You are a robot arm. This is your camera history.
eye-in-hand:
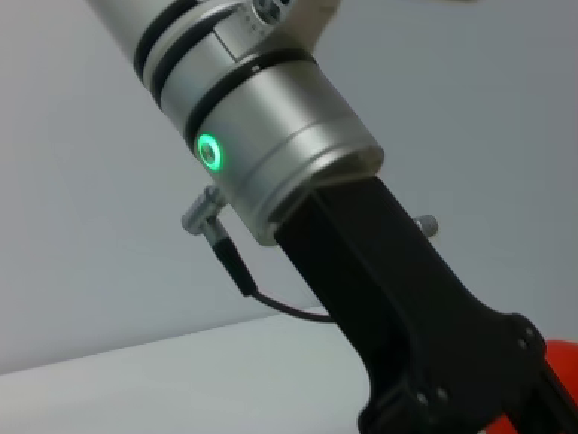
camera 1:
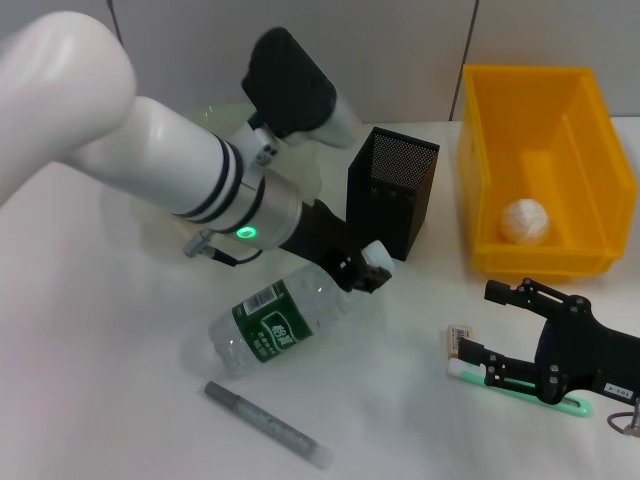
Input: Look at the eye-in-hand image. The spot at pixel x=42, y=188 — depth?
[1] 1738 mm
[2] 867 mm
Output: 2
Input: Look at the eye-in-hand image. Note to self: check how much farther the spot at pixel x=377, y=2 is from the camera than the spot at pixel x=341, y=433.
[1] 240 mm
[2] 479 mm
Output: 1
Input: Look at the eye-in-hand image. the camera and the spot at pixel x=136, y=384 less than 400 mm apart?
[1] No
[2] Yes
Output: 1
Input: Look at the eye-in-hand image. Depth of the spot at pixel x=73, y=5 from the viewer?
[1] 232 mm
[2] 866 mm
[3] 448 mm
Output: 2
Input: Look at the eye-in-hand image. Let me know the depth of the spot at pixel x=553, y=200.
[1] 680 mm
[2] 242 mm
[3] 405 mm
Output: 1
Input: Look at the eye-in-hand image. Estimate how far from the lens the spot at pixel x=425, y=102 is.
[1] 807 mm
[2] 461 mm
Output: 1
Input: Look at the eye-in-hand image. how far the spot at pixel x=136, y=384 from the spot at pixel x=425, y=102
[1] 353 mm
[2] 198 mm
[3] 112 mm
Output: 1
